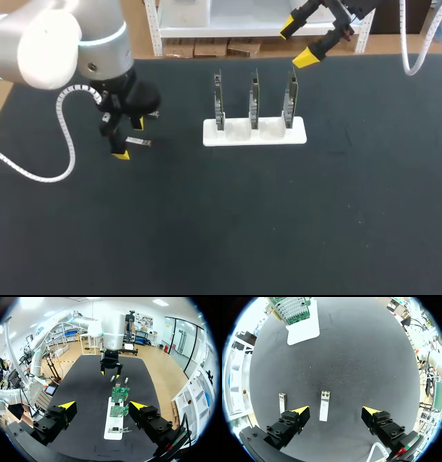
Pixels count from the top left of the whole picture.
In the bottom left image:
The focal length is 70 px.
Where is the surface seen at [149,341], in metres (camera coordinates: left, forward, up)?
(-2.524, 3.257, 2.045)

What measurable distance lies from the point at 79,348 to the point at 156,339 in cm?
465.7

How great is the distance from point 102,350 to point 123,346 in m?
2.578

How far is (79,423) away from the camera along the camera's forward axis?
28.2cm

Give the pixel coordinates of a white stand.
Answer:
[115, 425]

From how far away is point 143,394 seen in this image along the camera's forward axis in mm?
395

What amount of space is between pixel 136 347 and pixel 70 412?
3.528 metres

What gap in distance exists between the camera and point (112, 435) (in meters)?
0.241

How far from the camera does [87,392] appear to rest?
420mm

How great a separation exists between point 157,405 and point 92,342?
124.68 inches

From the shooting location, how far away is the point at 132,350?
2271 millimetres

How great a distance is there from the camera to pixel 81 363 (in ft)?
2.101

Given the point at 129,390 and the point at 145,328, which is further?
the point at 145,328

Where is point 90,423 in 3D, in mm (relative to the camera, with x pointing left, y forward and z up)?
(72, 287, -219)

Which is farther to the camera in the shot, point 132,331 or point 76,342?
point 76,342

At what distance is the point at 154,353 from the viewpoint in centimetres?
264.3

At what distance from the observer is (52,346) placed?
12.044 feet

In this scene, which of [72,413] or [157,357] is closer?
[72,413]
